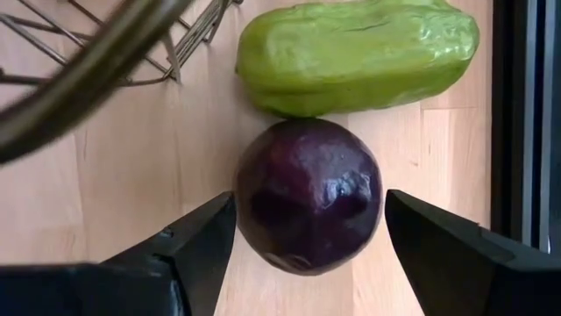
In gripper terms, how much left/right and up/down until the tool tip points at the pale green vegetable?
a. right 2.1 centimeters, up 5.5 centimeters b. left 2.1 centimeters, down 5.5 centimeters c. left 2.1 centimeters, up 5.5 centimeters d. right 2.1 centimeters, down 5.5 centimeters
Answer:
a
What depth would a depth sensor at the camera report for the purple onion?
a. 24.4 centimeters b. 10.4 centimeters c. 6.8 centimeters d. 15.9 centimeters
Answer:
b
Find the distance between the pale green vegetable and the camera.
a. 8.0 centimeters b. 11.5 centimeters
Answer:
b
